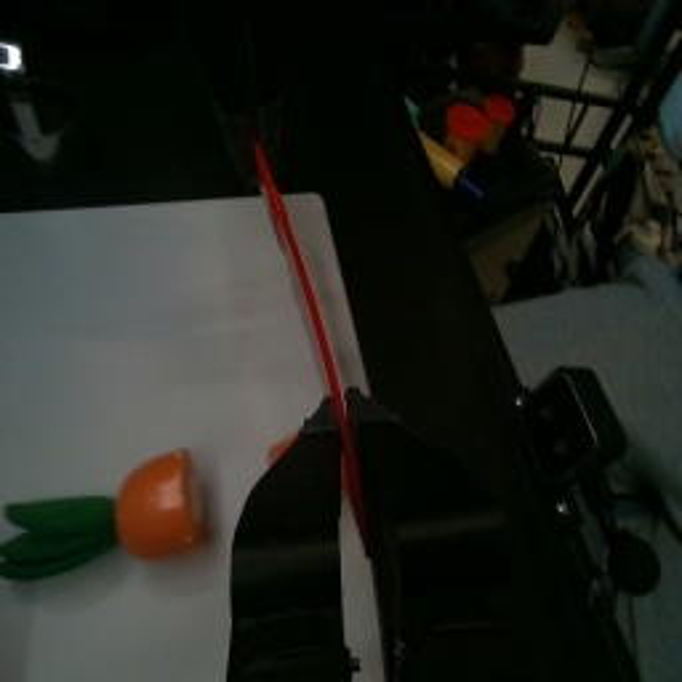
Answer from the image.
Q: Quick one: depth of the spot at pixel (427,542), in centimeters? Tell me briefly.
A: Measured from the camera, the spot at pixel (427,542) is 7.1cm away.
